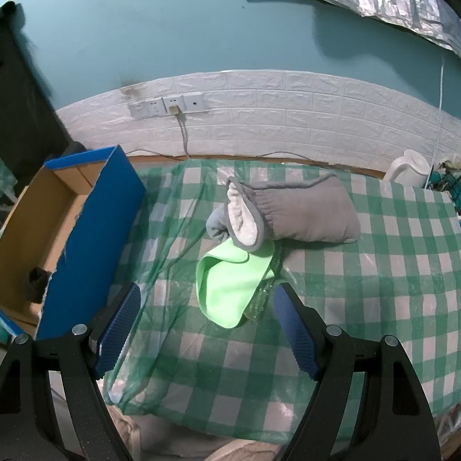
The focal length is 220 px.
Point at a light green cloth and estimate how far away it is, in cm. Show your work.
Position in the image: (229, 274)
Edges: (205, 254), (254, 290)
Apparent span = sqrt((254 - 205)**2 + (290 - 254)**2) = 61 px
Physical span ~ 7.6 cm
Depth = focal length * physical span / apparent span = 220 * 7.6 / 61 = 27.4 cm
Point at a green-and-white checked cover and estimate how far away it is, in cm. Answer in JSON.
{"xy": [219, 389], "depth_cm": 20.0}
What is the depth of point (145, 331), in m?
0.25
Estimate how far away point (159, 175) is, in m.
0.39
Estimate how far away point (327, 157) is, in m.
0.76
